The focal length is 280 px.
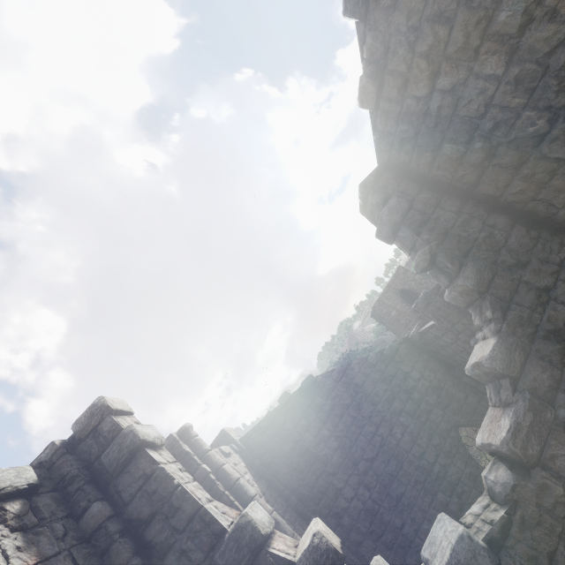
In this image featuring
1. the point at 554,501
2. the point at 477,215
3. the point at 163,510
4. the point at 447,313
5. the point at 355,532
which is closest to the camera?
the point at 554,501

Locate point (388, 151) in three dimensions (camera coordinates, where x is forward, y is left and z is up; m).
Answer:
(6.42, -2.42, 2.98)

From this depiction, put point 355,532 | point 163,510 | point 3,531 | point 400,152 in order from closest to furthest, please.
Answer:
1. point 3,531
2. point 163,510
3. point 400,152
4. point 355,532

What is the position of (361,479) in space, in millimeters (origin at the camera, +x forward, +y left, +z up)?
(11508, -3219, -8037)

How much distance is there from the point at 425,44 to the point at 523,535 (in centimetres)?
711

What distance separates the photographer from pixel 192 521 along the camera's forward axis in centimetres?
418

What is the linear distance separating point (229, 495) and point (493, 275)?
8284 millimetres

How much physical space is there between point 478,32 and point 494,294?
13.3 ft

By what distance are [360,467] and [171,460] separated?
950cm

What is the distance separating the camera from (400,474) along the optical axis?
1141cm

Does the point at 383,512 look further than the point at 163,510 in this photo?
Yes

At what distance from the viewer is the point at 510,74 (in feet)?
13.7

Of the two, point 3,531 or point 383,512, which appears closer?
point 3,531

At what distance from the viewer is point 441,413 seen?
12172mm

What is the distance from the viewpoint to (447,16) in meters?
4.14

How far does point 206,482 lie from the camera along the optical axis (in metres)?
7.83

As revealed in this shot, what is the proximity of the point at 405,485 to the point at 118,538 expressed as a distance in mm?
11138

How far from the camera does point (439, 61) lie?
4.60 meters

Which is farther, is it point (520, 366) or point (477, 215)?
point (477, 215)

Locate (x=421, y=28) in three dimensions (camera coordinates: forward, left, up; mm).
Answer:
(4426, -2178, 3976)

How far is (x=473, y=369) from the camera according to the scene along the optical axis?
192 inches

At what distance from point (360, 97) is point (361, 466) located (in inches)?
511

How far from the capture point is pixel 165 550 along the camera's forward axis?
4.07 m
